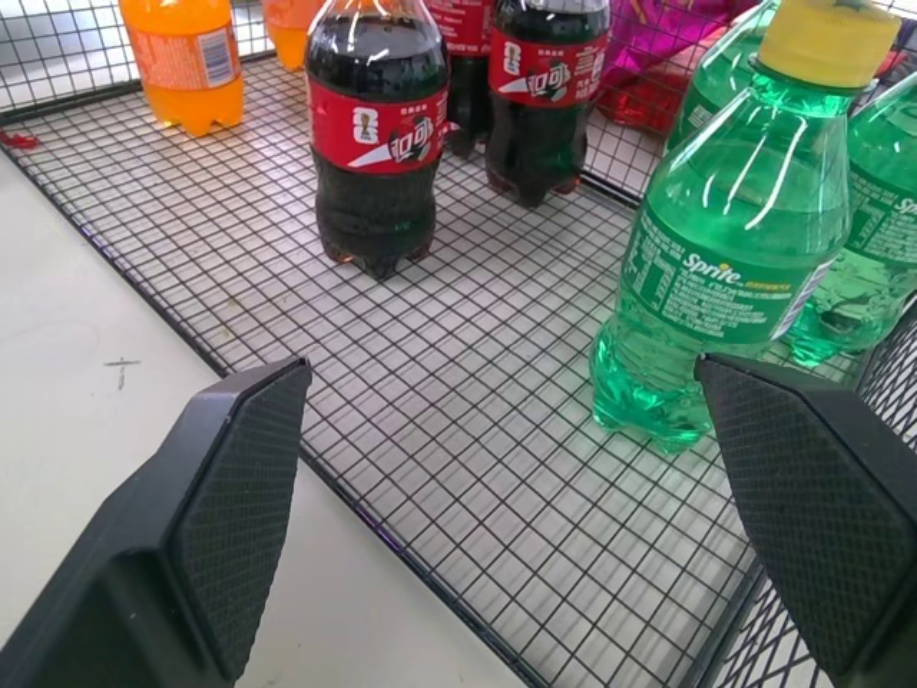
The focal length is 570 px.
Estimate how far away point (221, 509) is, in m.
0.064
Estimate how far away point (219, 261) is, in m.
0.294
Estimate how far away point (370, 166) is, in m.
0.251
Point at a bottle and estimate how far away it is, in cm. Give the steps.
Location: (740, 225)
Edge pixels: (662, 161), (824, 273)
Apparent size = sqrt((824 - 662)^2 + (273 - 161)^2) = 197 px
Physical size ≈ 6.2 cm
Depth = focal length * physical size / apparent size = 570 * 6.2 / 197 = 17.9 cm
